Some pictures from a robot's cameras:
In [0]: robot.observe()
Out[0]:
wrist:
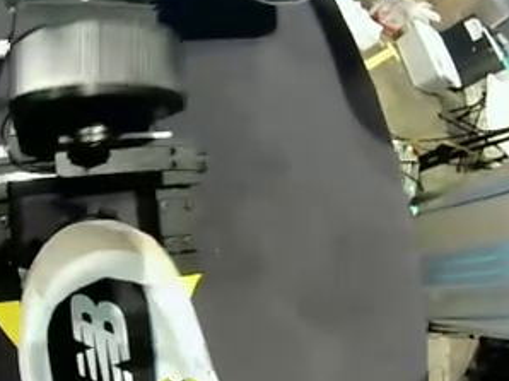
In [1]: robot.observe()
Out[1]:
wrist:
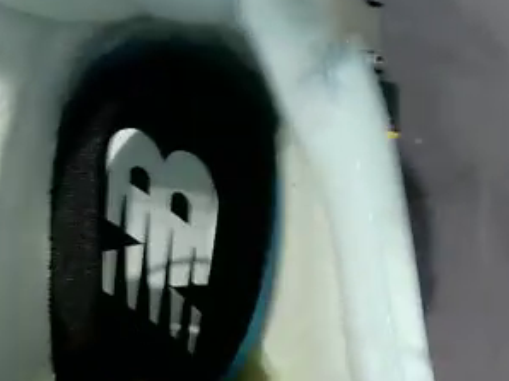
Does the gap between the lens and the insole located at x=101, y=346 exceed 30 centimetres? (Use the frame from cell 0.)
No.
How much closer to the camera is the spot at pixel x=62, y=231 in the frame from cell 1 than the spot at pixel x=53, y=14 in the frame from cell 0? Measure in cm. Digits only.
2.9
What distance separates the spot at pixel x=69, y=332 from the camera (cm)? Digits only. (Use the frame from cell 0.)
15.9
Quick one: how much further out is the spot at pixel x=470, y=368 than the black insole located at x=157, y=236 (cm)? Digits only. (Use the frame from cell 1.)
4.6
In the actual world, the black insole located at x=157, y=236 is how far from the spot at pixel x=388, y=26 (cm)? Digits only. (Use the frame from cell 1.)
14.2
